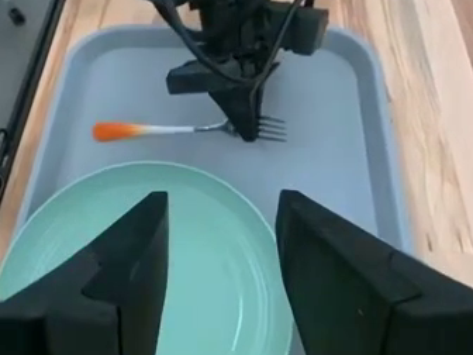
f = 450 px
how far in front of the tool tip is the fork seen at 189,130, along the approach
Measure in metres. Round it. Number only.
0.38
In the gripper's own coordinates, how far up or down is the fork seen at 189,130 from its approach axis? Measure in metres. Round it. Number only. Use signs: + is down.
0.12
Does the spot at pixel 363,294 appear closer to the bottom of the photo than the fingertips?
yes
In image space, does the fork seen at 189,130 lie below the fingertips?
no
